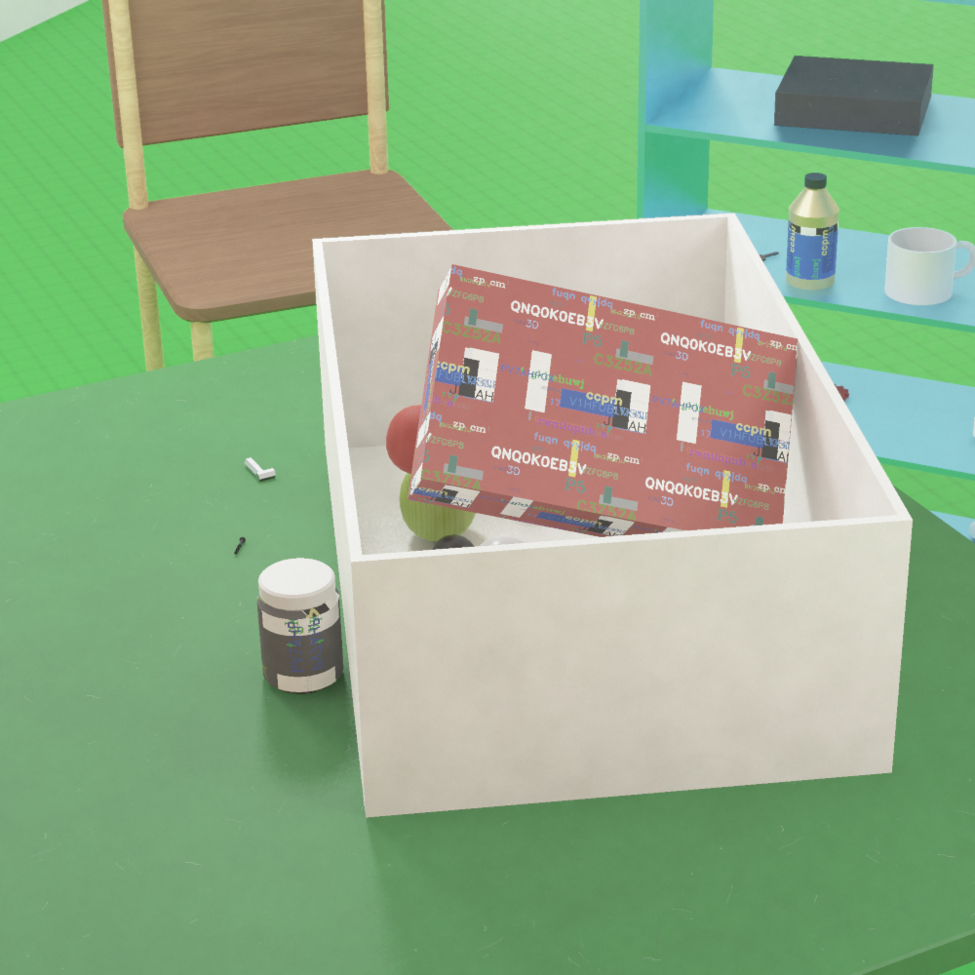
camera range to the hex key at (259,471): 2.11 m.
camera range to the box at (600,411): 1.78 m.
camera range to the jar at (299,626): 1.75 m.
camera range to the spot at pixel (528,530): 2.01 m.
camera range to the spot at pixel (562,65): 5.37 m.
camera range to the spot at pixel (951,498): 3.43 m.
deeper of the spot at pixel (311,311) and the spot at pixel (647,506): The spot at pixel (311,311).
